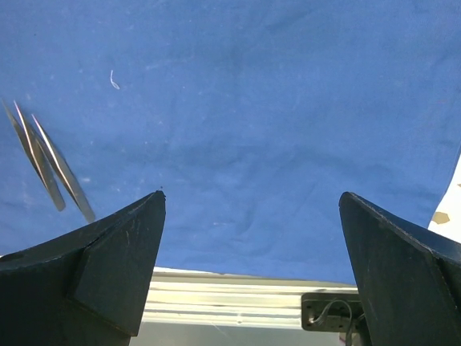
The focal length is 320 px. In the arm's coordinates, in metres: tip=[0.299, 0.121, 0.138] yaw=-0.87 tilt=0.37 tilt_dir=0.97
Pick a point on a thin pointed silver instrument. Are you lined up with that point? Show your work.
Thin pointed silver instrument: pixel (44, 156)
Going straight down, the gripper lands at: (269, 110)
Offset right in the picture: about -0.219 m
Offset up in the picture: about -0.058 m
Picture right, in the arm's axes = (cos(yaw), sin(yaw)) = (cos(-0.87), sin(-0.87)) = (0.645, -0.764)
Picture up, in the arm's axes = (-sin(yaw), cos(yaw)) = (0.764, 0.645)
Move = offset right * picture right + offset up * picture up = -0.219 * (0.645, -0.764) + (-0.058) * (0.764, 0.645) = (-0.186, 0.130) m
New position = tip + move = (0.299, 0.121) + (-0.186, 0.130) = (0.113, 0.251) m
Length of the move = sqrt((-0.186)^2 + 0.130^2) = 0.227 m
Lined up (within 0.02 m)? 0.227 >= 0.02, so no
